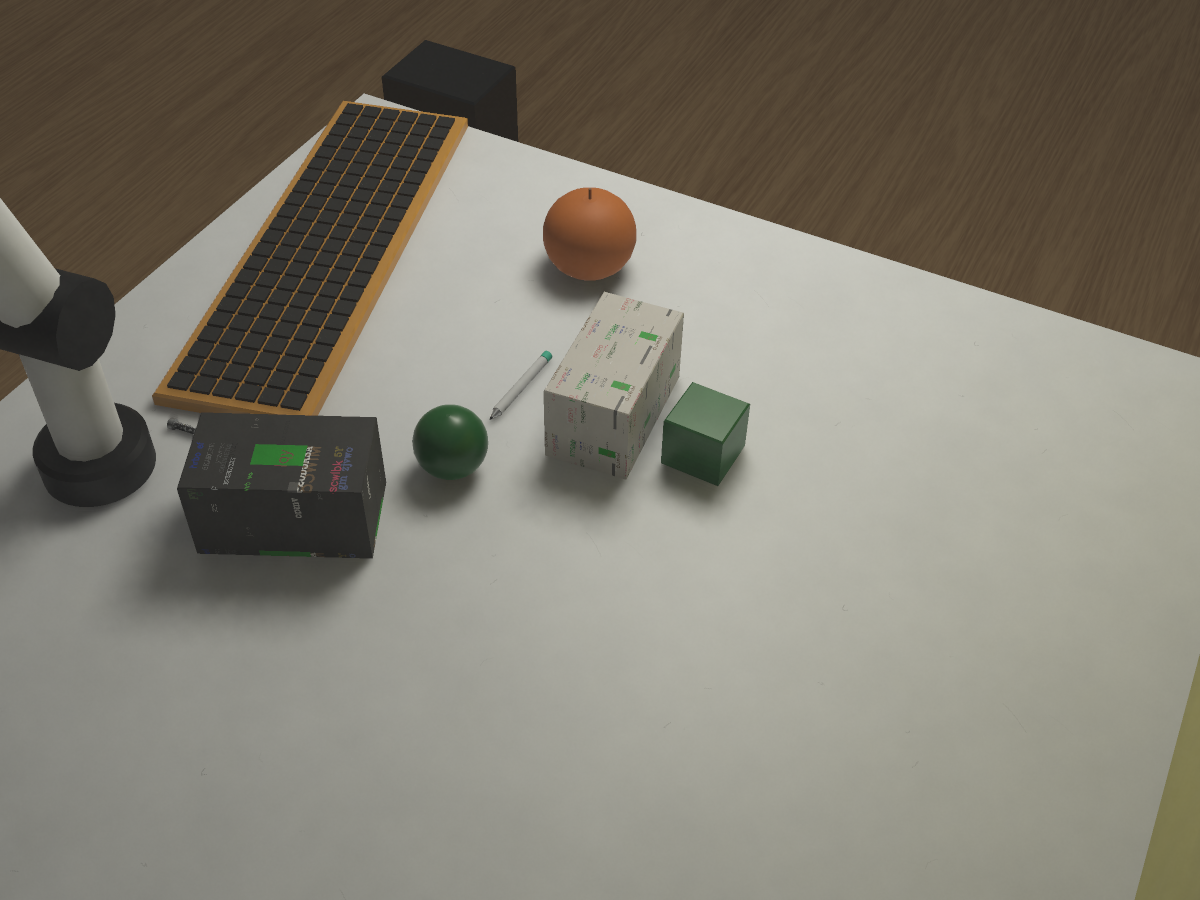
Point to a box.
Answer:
(613, 385)

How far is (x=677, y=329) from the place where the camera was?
3.492 feet

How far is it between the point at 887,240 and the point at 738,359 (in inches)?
63.92

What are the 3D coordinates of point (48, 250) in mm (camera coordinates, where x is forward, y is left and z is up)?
(2609, 1049, 380)

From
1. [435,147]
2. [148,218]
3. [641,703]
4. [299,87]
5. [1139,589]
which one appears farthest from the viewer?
[299,87]

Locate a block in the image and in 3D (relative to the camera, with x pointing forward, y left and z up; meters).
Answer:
[704, 433], at (1.010, -0.077, 0.012)

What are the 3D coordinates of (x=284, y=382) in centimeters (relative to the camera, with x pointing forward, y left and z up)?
(108.7, 25.0, 5.4)

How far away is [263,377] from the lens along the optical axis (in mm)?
1090

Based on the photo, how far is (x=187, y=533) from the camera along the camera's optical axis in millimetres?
1001

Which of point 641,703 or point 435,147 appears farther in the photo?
point 435,147

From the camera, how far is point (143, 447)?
1016 mm

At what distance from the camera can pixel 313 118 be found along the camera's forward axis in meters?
2.927

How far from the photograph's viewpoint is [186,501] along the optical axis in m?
0.945

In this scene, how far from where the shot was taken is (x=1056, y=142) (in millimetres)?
2900

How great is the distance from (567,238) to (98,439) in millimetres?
410

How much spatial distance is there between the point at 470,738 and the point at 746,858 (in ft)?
0.627

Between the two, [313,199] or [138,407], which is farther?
[313,199]

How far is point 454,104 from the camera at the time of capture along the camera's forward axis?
261.4cm

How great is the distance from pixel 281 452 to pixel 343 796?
0.246m
